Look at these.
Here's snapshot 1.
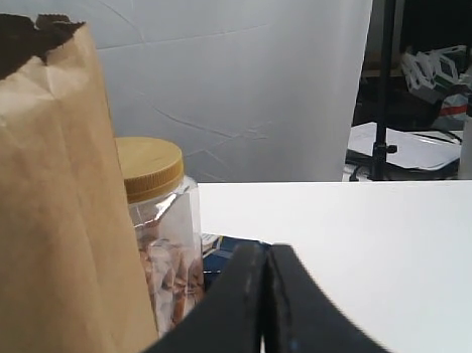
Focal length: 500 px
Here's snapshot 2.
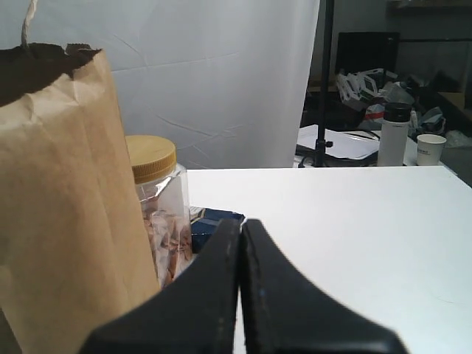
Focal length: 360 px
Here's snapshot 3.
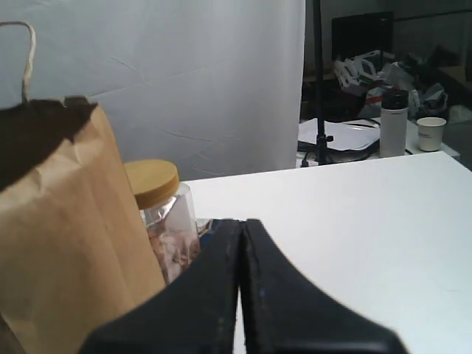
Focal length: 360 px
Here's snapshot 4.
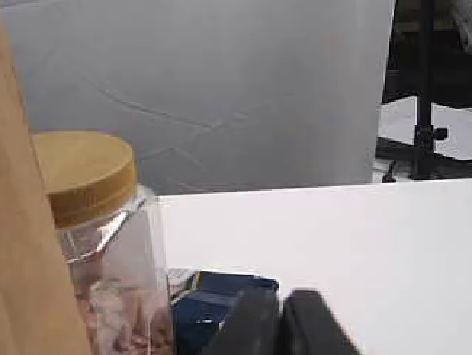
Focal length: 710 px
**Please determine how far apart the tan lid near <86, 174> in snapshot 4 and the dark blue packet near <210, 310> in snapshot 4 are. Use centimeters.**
15.6

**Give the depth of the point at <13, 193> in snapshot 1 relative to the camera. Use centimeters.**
14.2

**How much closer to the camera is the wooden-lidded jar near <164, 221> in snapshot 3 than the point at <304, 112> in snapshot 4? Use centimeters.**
45.1

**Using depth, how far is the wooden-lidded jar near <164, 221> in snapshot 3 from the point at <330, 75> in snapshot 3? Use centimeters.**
189.8

